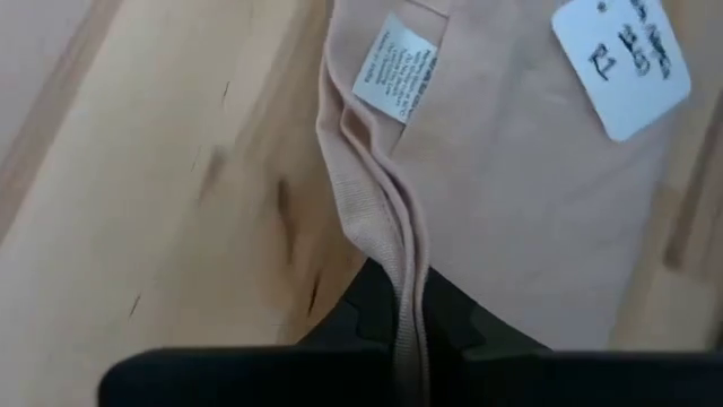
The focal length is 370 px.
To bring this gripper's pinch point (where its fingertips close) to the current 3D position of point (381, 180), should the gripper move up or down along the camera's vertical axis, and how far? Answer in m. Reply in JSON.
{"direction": "up", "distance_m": 0.026}

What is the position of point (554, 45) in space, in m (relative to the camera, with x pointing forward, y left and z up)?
(0.143, -0.075, 0.063)

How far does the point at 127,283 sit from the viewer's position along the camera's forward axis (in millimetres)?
116

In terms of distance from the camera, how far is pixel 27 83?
0.111 m

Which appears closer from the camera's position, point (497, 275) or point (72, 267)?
point (72, 267)

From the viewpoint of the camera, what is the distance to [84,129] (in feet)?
0.373

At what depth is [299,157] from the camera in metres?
0.126

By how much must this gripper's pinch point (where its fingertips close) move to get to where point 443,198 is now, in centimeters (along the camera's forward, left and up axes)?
(2.5, -1.9, 2.1)

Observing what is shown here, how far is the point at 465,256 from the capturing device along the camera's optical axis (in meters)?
0.136

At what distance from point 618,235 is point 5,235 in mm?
216

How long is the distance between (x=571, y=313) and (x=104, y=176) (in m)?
0.175

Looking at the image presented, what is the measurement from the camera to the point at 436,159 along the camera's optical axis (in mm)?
133

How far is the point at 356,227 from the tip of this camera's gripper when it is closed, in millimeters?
19

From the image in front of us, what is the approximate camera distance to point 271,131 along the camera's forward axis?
124mm

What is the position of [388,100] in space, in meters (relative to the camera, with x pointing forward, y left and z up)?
(0.129, -0.009, 0.037)

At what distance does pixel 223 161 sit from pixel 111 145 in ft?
0.113

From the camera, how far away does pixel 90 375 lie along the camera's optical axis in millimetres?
114

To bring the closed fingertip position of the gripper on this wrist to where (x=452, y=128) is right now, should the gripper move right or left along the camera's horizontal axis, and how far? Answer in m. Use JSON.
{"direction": "right", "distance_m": 0.022}

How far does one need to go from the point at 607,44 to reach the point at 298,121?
12.7cm

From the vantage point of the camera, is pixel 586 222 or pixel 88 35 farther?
pixel 586 222

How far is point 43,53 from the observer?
4.41 inches

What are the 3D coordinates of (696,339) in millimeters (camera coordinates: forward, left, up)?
(155, -142, -57)

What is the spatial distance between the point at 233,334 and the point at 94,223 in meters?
0.056
